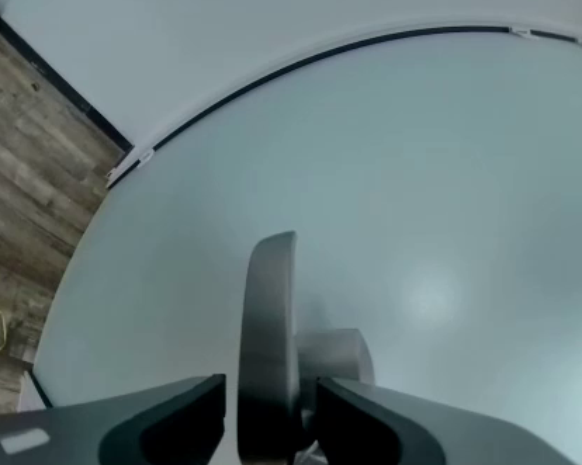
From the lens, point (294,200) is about 0.260 meters away.
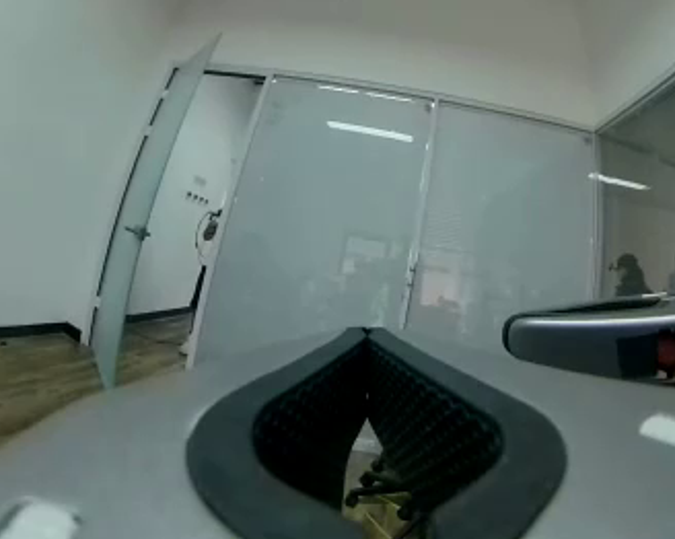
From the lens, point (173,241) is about 1.972 meters away.
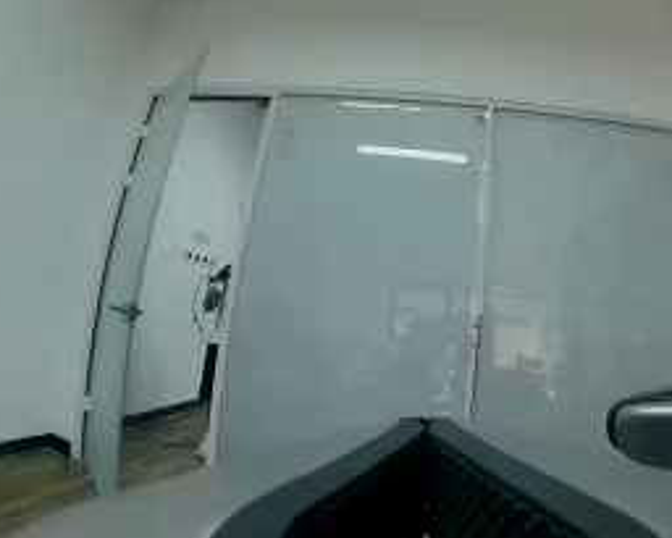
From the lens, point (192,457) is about 2.481 meters away.
